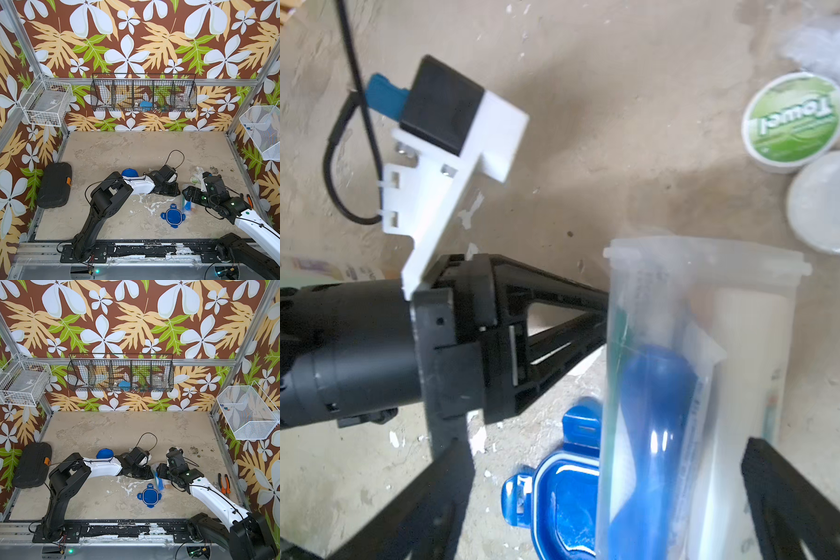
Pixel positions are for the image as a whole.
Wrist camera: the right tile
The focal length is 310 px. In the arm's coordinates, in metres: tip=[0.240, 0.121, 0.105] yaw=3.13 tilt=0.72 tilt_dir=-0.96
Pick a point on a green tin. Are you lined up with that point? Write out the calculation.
Green tin: pixel (793, 122)
Where the gripper would land, going straight down: (686, 388)
Offset right in the picture ≈ 0.059 m
Offset up in the picture ≈ 0.131 m
Picture right, in the arm's axes = (cos(yaw), sin(yaw)) = (cos(3.13), sin(3.13)) = (-1.000, 0.012)
Picture up, in the arm's axes = (-sin(yaw), cos(yaw)) = (-0.012, -1.000)
Move = offset right × picture right + offset up × picture up = 0.059 × (-1.000, 0.012) + 0.131 × (-0.012, -1.000) = (-0.061, -0.130) m
Goal = tip + move = (0.240, 0.121) + (-0.061, -0.130) = (0.179, -0.009) m
Distance to move = √((-0.061)² + (-0.130)²) = 0.144 m
Lined up (within 0.02 m)? 0.144 ≥ 0.02, so no
